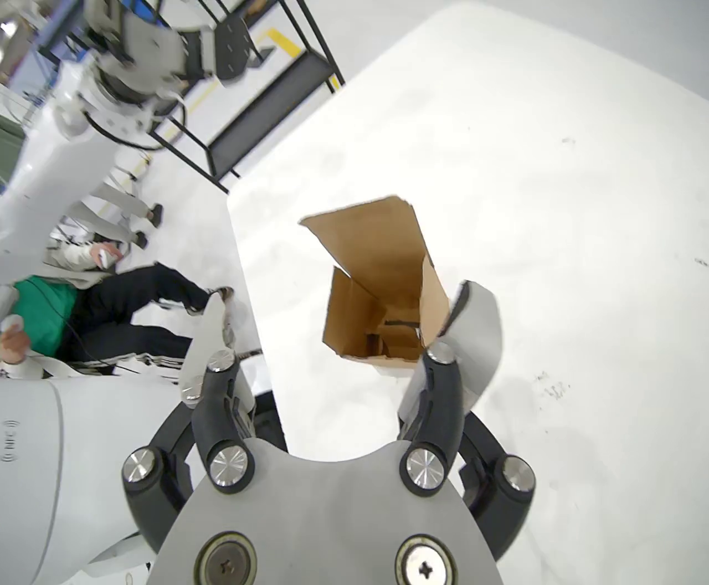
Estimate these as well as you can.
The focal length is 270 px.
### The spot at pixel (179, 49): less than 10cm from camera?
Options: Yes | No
No

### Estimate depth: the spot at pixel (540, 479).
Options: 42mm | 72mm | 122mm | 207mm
207mm

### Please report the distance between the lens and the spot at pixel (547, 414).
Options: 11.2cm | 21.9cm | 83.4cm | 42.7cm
21.9cm

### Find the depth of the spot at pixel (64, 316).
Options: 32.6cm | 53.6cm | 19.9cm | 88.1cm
88.1cm

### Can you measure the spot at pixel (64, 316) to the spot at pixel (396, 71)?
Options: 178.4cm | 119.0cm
119.0cm

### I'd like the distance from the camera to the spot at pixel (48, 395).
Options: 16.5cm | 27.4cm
27.4cm

